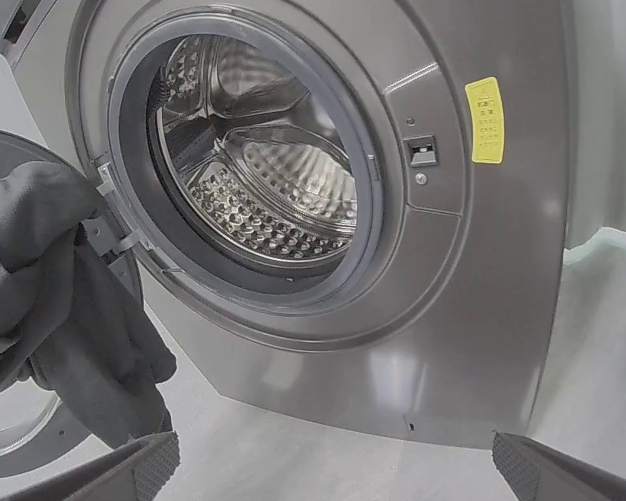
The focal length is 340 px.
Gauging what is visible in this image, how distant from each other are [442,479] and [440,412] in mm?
138

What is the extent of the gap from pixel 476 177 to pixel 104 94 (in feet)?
1.240

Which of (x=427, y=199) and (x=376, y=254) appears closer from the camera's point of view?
(x=427, y=199)

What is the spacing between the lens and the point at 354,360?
39.4 cm

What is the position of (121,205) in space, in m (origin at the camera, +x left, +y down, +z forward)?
(0.259, -0.063, 0.420)

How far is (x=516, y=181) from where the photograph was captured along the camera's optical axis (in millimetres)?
201

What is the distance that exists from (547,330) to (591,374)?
0.365 metres

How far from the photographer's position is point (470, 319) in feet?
0.935

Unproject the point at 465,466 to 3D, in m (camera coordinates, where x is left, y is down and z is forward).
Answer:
(-0.230, 0.329, 0.423)

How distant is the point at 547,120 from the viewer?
171 millimetres

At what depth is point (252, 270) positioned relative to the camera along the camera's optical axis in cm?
46.2

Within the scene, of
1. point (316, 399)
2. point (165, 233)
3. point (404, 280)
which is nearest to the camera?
point (404, 280)

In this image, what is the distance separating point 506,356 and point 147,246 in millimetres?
470

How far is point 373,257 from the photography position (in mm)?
296

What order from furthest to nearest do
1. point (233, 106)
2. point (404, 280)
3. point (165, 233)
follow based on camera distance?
point (233, 106) > point (165, 233) > point (404, 280)

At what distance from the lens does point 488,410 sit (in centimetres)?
35.6

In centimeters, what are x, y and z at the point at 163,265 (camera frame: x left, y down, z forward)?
(21.8, 2.1, 46.8)

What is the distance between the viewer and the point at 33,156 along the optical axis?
327 mm

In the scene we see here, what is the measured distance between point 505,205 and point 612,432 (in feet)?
1.544

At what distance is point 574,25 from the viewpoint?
0.445 metres

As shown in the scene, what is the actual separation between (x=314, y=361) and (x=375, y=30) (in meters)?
0.378

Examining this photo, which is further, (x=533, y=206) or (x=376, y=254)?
(x=376, y=254)

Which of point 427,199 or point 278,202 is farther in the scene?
point 278,202
